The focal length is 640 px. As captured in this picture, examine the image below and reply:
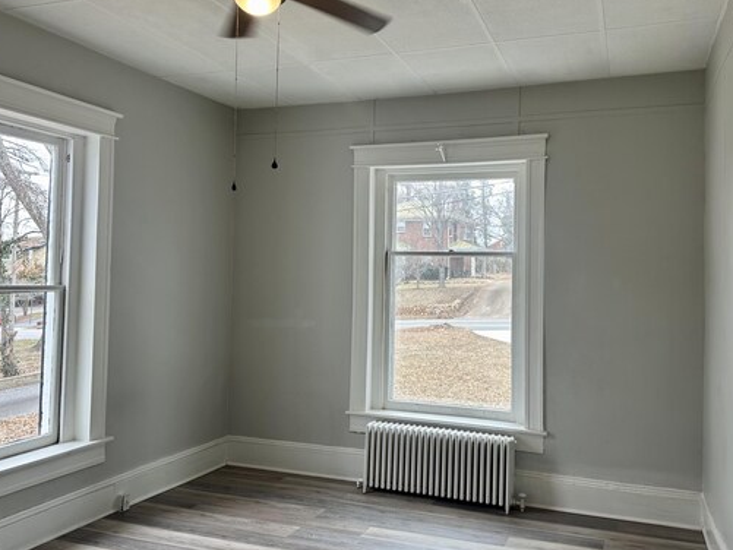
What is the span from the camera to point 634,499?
3900mm

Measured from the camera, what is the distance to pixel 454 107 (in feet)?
14.4

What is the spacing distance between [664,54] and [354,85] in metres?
1.93

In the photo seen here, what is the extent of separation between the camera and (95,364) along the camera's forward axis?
383cm

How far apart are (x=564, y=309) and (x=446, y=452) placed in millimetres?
1197

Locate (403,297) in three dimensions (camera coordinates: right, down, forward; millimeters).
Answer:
(268, 162, 4656)

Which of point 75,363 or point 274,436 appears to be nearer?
point 75,363

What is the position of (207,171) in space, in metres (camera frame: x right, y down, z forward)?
(-1.16, -0.75, 4.71)

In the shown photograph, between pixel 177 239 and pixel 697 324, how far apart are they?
11.1ft

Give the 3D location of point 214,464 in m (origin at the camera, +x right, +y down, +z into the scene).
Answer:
(-1.12, 1.39, 4.86)

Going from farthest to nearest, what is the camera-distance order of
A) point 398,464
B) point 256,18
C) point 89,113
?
point 398,464, point 89,113, point 256,18

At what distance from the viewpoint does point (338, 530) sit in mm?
3780

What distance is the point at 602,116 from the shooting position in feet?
13.0

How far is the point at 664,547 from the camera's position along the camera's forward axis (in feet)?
11.5

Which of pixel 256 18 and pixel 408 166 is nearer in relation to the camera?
pixel 256 18

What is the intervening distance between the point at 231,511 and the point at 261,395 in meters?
1.04

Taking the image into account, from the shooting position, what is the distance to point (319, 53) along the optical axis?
3.65 m

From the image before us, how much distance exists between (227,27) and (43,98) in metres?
1.05

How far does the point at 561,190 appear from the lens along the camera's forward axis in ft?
13.4

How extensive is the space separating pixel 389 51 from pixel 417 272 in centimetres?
162

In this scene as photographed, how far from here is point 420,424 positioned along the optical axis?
444 cm

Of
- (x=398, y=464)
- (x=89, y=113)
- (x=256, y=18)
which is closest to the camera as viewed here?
(x=256, y=18)

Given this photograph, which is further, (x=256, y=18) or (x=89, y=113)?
(x=89, y=113)
